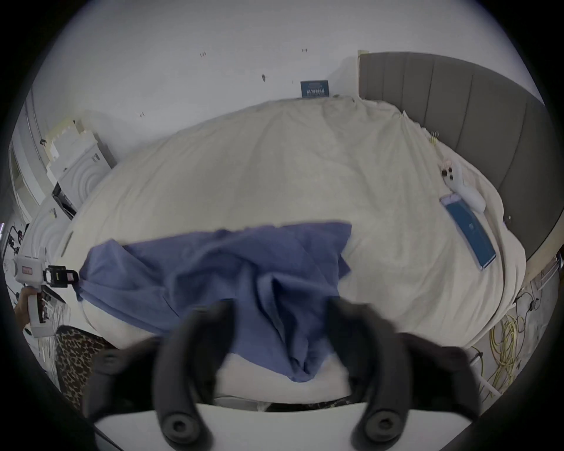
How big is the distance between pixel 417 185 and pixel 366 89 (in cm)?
78.6

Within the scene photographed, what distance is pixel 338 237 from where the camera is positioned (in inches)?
8.05

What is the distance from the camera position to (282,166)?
0.325m

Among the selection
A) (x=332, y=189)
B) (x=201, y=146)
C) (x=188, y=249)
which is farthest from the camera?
(x=201, y=146)

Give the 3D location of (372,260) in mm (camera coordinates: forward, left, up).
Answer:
(186, -112, -43)

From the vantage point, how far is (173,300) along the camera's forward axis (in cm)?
18.7

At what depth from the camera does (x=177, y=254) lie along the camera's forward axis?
0.237 metres

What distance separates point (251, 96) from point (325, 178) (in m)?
0.984

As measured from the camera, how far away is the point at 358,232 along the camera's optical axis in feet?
0.693

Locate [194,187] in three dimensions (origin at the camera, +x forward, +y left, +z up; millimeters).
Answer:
(341, 201, 89)

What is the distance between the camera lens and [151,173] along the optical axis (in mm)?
461

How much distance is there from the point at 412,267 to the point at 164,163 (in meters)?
0.736

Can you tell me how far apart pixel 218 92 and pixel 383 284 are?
1.259m

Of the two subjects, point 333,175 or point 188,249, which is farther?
point 333,175

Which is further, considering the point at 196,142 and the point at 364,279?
the point at 196,142

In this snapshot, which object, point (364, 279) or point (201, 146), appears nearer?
point (364, 279)

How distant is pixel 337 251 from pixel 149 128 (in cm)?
156.3

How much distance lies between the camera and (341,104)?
0.574 meters

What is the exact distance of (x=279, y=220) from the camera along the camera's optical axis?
24.6 centimetres

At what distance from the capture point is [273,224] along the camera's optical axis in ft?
0.800

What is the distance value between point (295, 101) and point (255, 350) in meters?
1.036

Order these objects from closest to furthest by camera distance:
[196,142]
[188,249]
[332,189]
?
[188,249]
[332,189]
[196,142]

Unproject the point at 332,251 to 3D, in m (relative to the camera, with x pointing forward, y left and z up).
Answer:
(0.194, -0.061, -0.031)
